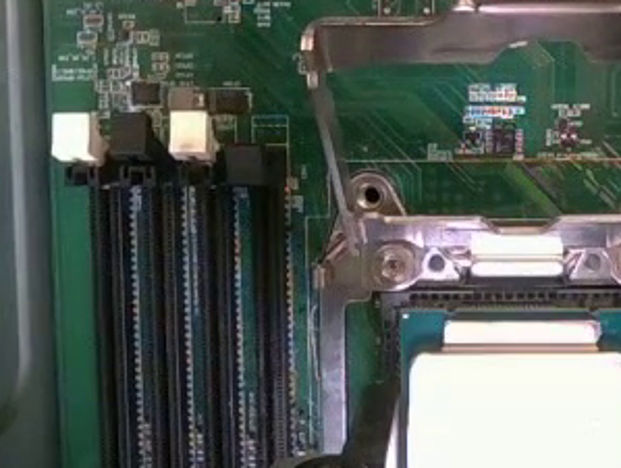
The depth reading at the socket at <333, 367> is 6 in.
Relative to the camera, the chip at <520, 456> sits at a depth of 6 in.
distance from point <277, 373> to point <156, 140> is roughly 2 in
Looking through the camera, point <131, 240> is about 6 in away.
